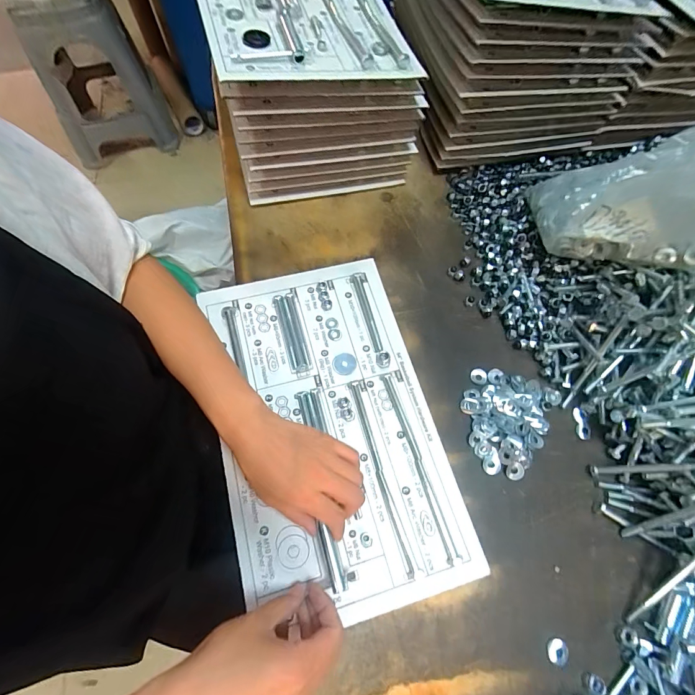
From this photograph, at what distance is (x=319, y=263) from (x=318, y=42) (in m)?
0.248

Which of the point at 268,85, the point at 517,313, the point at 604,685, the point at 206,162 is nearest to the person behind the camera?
the point at 604,685

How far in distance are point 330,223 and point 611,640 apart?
57.8cm

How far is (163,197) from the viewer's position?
163.5cm

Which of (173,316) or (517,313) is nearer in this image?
(173,316)

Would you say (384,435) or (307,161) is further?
(307,161)

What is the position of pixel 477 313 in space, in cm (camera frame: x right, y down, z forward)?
(17.4, -4.4, 47.7)

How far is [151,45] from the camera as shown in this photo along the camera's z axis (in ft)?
5.646

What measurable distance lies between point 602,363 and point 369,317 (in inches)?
10.70

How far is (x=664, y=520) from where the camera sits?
0.348 meters

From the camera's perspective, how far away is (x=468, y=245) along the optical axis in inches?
20.45

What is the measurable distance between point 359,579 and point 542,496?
0.713ft

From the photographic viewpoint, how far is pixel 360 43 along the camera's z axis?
1.466ft

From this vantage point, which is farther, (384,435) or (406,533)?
(384,435)

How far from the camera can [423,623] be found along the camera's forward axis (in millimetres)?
331

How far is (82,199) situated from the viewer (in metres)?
0.299

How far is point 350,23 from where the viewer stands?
0.475 m

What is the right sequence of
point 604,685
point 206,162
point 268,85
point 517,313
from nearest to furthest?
1. point 604,685
2. point 268,85
3. point 517,313
4. point 206,162

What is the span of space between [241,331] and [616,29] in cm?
59.3

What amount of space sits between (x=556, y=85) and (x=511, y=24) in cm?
11.7

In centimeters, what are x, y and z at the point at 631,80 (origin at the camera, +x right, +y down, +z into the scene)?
(38.9, -36.4, 50.6)

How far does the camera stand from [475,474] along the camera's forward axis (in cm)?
39.1

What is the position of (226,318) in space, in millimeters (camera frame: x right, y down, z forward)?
(-152, -35, 445)
